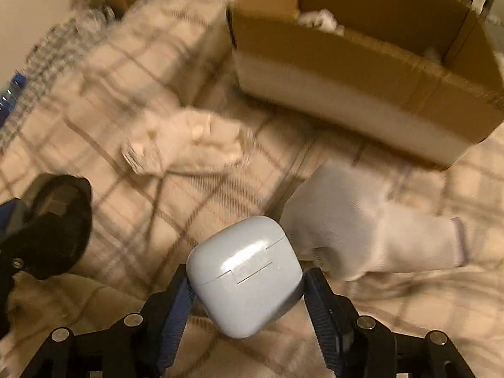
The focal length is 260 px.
- Would the pale blue earbud case make it through a 0.1 m-wide passage? Don't guess: give "None" if it isn't shown.
- Yes
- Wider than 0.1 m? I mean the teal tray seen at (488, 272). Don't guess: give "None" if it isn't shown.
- None
- What's the actual width across the cream sock seen at (184, 145)? Don't guess: give "None" if it isn't shown.
- 0.049 m
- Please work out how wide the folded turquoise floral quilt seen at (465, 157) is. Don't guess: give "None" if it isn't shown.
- None
